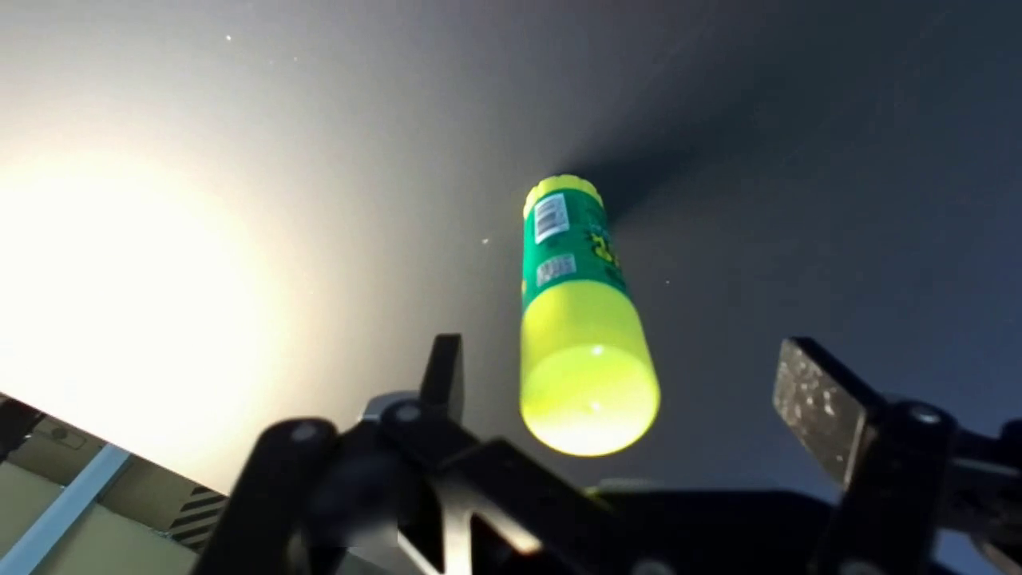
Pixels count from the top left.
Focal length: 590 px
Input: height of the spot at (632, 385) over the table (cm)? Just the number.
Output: 11.4
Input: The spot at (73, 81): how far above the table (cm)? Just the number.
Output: 0.0
